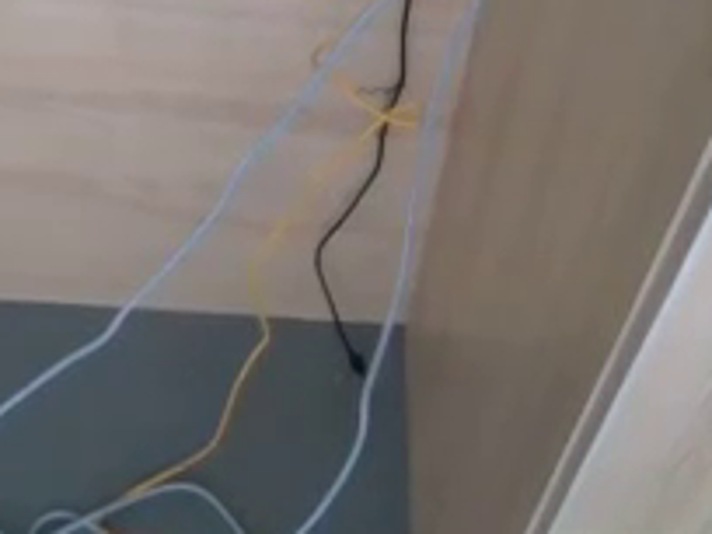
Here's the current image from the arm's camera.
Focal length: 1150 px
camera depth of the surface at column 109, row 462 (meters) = 1.21
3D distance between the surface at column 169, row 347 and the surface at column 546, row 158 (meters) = 0.68
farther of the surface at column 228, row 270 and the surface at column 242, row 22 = surface at column 228, row 270
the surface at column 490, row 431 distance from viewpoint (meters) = 0.85
